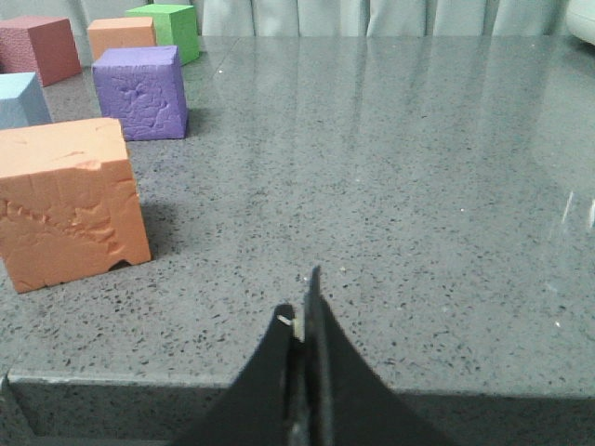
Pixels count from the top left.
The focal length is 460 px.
[request] What distance separates the point at x=77, y=377 from the camera?
[reply] 17.8 cm
[request] what is distance of the point at x=139, y=185 to the camera
[reply] 30.8 cm
[request] What is the depth value of the point at x=503, y=327?
[reply] 19.7 cm
[request] farther from camera: the point at x=130, y=111 than the point at x=358, y=334? True or false?
[reply] true
[request] does the camera sit more than 62 cm from the point at x=532, y=170
True or false?
[reply] false
[request] Looking at this photo, what's the depth of the point at x=131, y=27?
[reply] 46.2 cm
[request] how far away is the point at x=77, y=377 from the point at x=532, y=170
[reply] 30.1 cm
